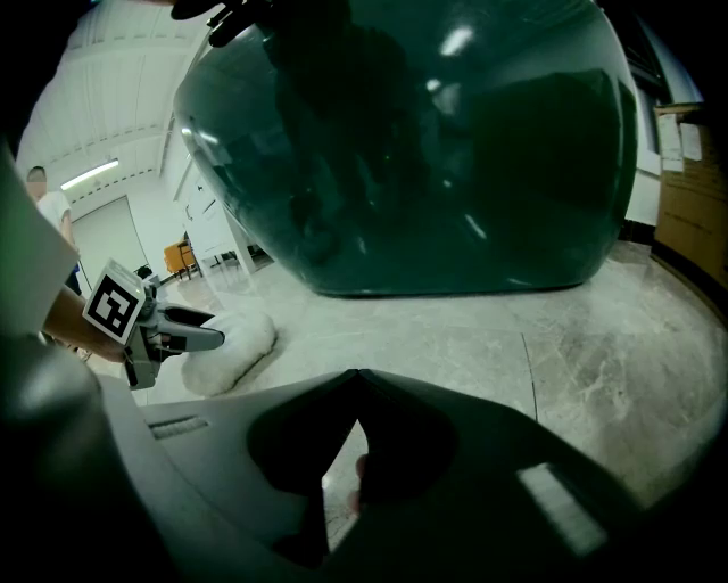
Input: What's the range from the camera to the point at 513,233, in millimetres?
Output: 177 mm
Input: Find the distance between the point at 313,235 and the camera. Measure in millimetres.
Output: 270 mm
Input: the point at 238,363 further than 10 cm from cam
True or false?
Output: True
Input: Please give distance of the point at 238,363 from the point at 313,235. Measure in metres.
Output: 0.237 m
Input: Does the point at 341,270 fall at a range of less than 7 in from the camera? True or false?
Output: False
